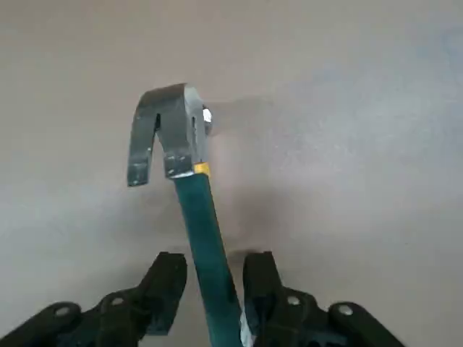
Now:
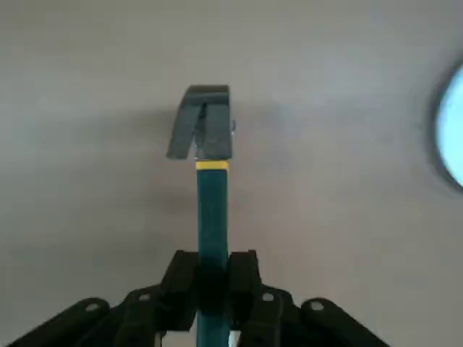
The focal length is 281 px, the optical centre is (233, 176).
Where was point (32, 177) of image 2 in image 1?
[51, 234]
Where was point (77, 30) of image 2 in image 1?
out of view
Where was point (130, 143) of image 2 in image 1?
[211, 143]
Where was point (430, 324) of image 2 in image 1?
out of view
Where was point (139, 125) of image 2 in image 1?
[224, 110]
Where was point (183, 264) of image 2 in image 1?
on the gripper
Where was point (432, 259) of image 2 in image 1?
out of view
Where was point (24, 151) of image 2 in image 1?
[38, 191]
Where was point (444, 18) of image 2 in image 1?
out of view
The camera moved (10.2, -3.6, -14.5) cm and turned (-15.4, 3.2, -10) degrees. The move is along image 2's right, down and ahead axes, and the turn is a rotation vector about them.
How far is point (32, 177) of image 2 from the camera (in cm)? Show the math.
In image 1: (51, 234)
Lens distortion: small
Without the rotation = (51, 234) rotated by (15.4, -3.2, 10) degrees = (28, 124)
Shift in y = 124 - 177 = -53 px
Pixels from centre = 124 - 176 = -52 px
Depth = (focal length * move down - pixels from centre * move ahead) / shift = (281 * (-3.6) - (-52) * (-14.5)) / (-53) = (-1011.6 - 754) / (-53) = -1765.6 / (-53) = 33.3 cm
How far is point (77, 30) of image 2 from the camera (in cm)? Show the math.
In image 1: out of view, so can't triangulate
Depth by eye: about 29.5 cm
